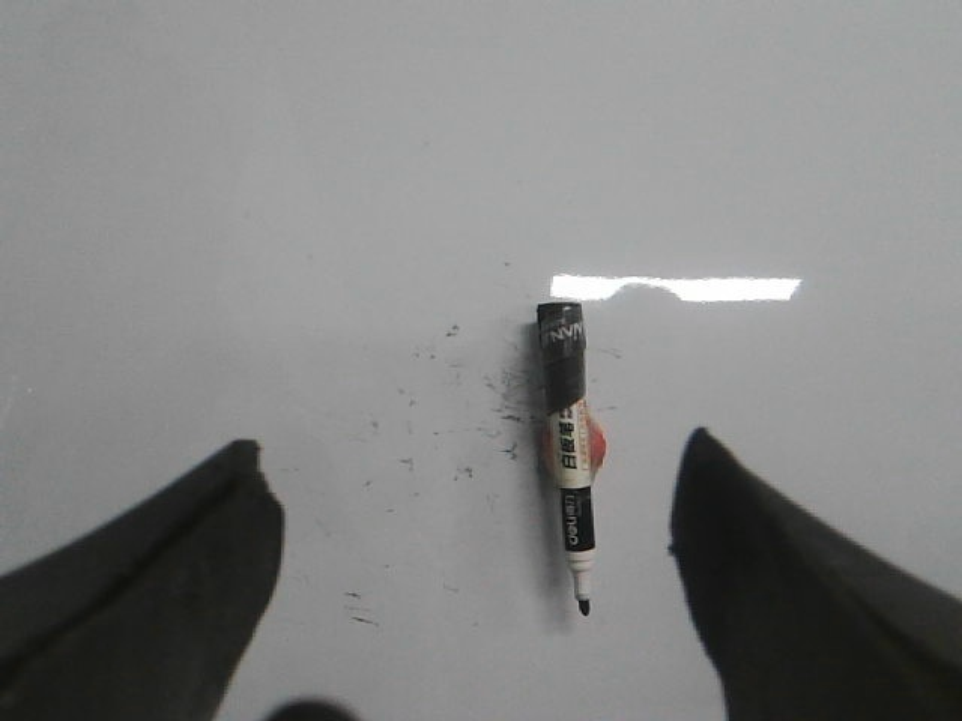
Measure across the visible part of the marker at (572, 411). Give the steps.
True span: about 13.9 cm
Edges: (564, 303), (589, 612)
Apparent span = sqrt((589 - 564)^2 + (612 - 303)^2) = 310 px
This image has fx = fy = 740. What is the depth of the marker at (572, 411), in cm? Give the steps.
Distance = focal length * true span / apparent span = 740 * 13.9 / 310 = 33.2 cm
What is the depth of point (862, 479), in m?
0.353
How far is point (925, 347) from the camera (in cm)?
35.1
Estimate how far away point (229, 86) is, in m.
0.354
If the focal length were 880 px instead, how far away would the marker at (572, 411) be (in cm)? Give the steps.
Distance = focal length * true span / apparent span = 880 * 13.9 / 310 = 39.5 cm
